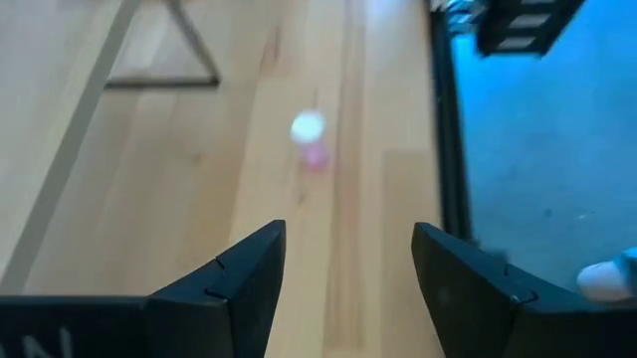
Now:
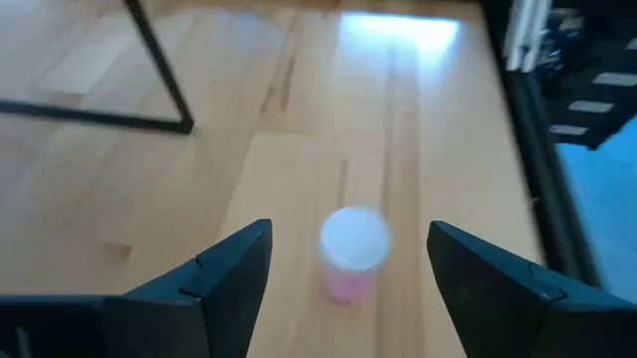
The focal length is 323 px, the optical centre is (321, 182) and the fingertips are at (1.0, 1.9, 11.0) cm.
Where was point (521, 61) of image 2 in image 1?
[439, 2]
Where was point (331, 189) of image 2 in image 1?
[308, 110]
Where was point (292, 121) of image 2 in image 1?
[281, 68]
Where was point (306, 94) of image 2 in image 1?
[289, 45]
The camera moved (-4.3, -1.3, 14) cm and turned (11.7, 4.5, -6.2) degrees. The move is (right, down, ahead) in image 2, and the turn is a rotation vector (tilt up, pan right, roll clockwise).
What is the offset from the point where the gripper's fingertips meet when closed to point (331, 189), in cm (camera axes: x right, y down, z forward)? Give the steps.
Match in image 1: (308, 110)
Lens distortion: small
Without the rotation = (308, 110) rotated by (-11.7, -4.5, 6.2) degrees = (287, 175)
Parallax in x = 287 − 331 = -44 px
Pixels from centre = 287 − 321 = -34 px
Depth = (focal length × move right − pixels from centre × move ahead) / parallax = (323 × (-4.3) − (-34) × 14) / (-44) = (-1388.9 − (-476)) / (-44) = -912.9 / (-44) = 20.7 cm
Right of the camera = (x − centre x) × depth / focal length = (331 − 321) × 20.7 / 323 = 0.6 cm
Down from the camera = (y − centre y) × depth / focal length = (189 − 182) × 20.7 / 323 = 0.4 cm
From the fingertips = (right, down, depth) − fingertips = (0.6, 0.4, 20.7) − (1.0, 1.9, 11.0) = (-0.4, -1.5, 9.7) cm
Would closing now pinch that exact spot? no
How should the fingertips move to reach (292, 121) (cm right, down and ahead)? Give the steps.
Match in image 1: (281, 68)
Lens distortion: small
Without the rotation = (281, 68) rotated by (-11.7, -4.5, 6.2) degrees = (266, 132)
Parallax in x = 266 − 292 = -26 px
Pixels from centre = 266 − 321 = -55 px
Depth = (focal length × move right − pixels from centre × move ahead) / parallax = (323 × (-4.3) − (-55) × 14) / (-26) = (-1388.9 − (-770)) / (-26) = -618.9 / (-26) = 23.8 cm
Right of the camera = (x − centre x) × depth / focal length = (292 − 321) × 23.8 / 323 = -2.1 cm
Down from the camera = (y − centre y) × depth / focal length = (121 − 182) × 23.8 / 323 = -4.5 cm
From the fingertips = (right, down, depth) − fingertips = (-2.1, -4.5, 23.8) − (1.0, 1.9, 11.0) = (-3.1, -6.4, 12.8) cm
Would closing now pinch that exact spot? no
